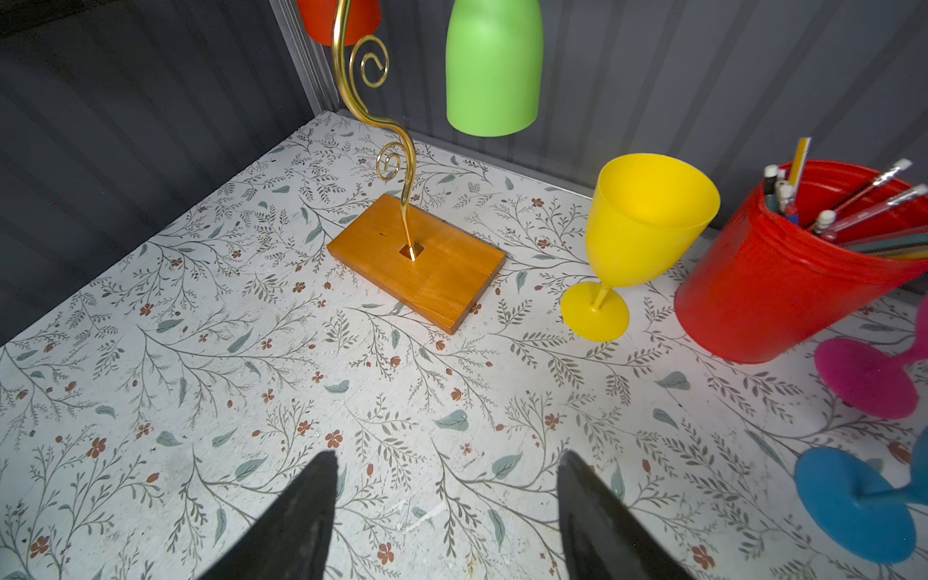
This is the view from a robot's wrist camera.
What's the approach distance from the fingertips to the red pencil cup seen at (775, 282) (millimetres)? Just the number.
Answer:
166
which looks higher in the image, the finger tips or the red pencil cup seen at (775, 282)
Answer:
the red pencil cup seen at (775, 282)
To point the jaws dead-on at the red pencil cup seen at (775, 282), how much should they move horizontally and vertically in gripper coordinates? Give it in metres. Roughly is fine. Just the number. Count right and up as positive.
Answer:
+0.26, -0.03
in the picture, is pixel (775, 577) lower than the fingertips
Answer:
yes
